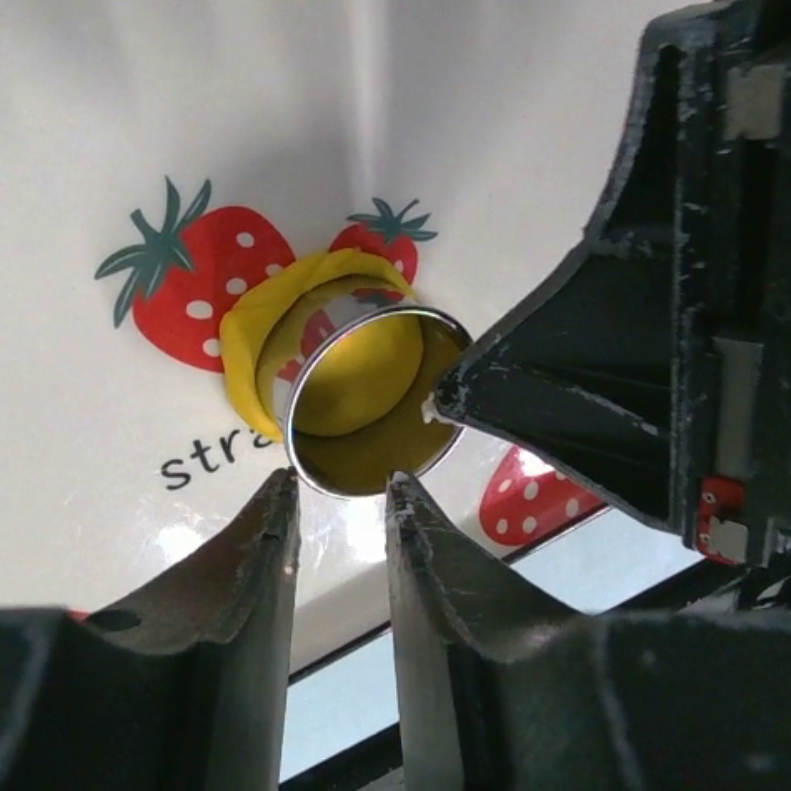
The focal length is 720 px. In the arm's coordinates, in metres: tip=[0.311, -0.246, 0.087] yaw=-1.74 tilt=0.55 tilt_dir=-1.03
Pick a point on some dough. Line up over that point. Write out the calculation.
Dough: at (260, 337)
Where the gripper would land: (241, 350)
Gap right in the picture ≈ 0.006 m
Gap up in the picture ≈ 0.003 m
Picture right, in the arm's axes = (cos(yaw), sin(yaw)) = (cos(-1.74), sin(-1.74)) = (-0.168, -0.986)
Picture up, in the arm's axes = (-sin(yaw), cos(yaw)) = (0.986, -0.168)
Move = gap right · picture right + gap up · picture up = 0.006 · (-0.168, -0.986) + 0.003 · (0.986, -0.168) = (0.002, -0.006) m
New position = tip + move = (0.311, -0.246) + (0.002, -0.006) = (0.313, -0.252) m
Length of the move = √(0.002² + (-0.006)²) = 0.006 m
Lined up to begin with (within 0.02 m)? 0.006 < 0.02, so yes
